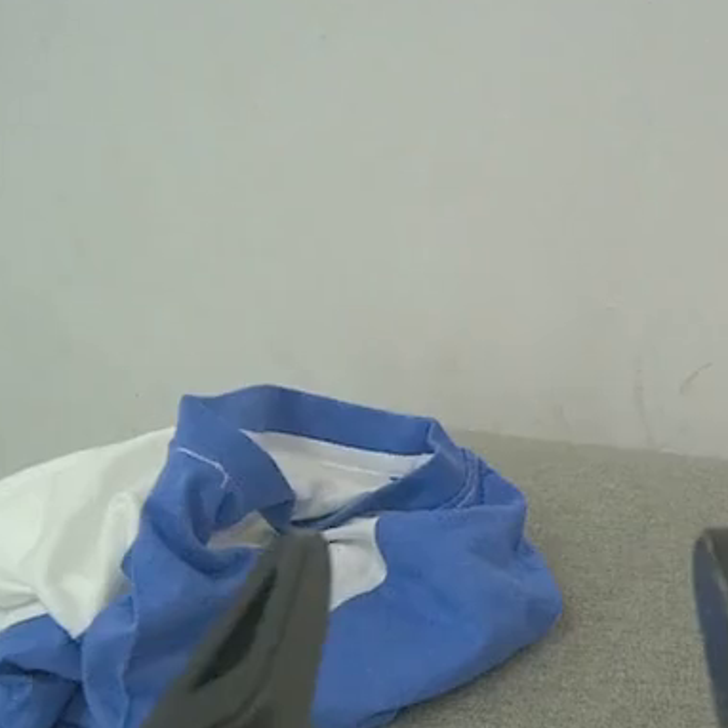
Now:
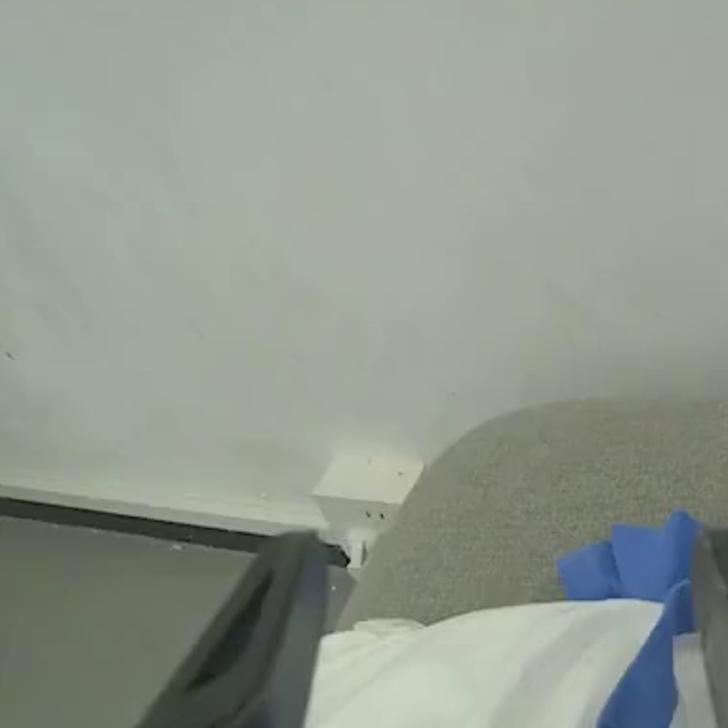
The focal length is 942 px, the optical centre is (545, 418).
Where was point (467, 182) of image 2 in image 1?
[222, 243]
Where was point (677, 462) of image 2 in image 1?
hidden
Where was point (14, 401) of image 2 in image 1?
out of view
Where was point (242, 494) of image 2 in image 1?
out of view
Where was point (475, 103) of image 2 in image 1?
[235, 178]
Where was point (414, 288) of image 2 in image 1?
[165, 340]
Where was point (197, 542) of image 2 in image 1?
out of view
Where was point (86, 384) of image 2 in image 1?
out of view
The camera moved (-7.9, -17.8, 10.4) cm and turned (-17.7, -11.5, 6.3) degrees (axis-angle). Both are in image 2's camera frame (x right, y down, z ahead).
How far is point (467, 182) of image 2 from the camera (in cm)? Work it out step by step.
Same point in image 1: (222, 243)
Lens distortion: small
Corrected for the turn = (222, 243) rotated by (17.7, 11.5, -6.3) degrees = (366, -39)
Shift in y = -39 - 182 = -221 px
Pixels from centre = -39 - 418 = -457 px
Depth = (focal length * move down - pixels from centre * move ahead) / shift = (942 * (-17.8) - (-457) * 10.4) / (-221) = (-16767.6 - (-4752.8)) / (-221) = -12014.8 / (-221) = 54.4 cm
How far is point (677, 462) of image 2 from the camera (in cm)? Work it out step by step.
Same point in image 1: hidden, so can't triangulate
Estimated depth ≈ 43.9 cm
